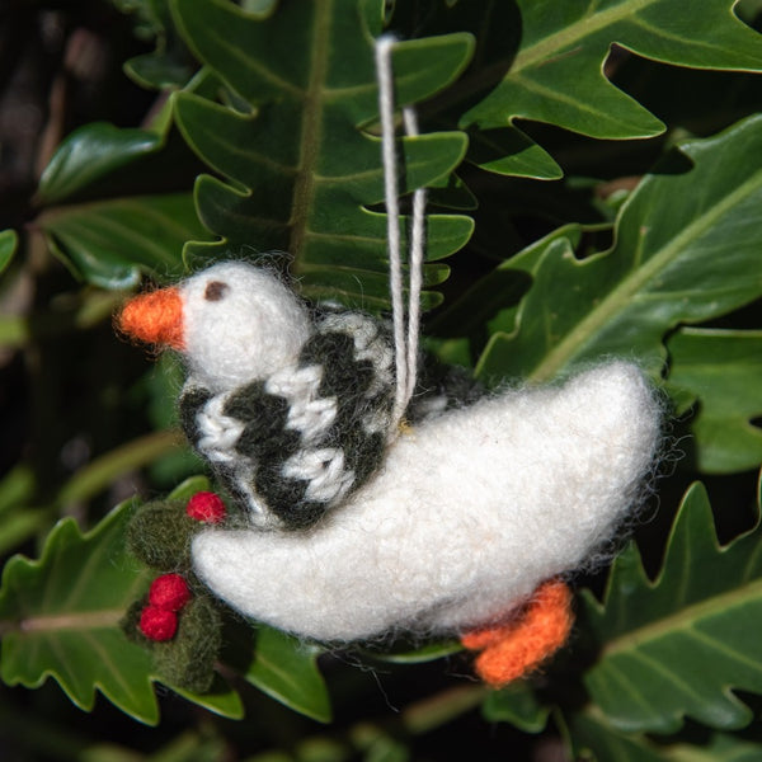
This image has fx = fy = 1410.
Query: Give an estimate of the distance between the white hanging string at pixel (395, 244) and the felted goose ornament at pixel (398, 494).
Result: 1.9 inches or so.
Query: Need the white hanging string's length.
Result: Maybe 3.0 inches.
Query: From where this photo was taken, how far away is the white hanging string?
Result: I'd estimate 10.3 inches.
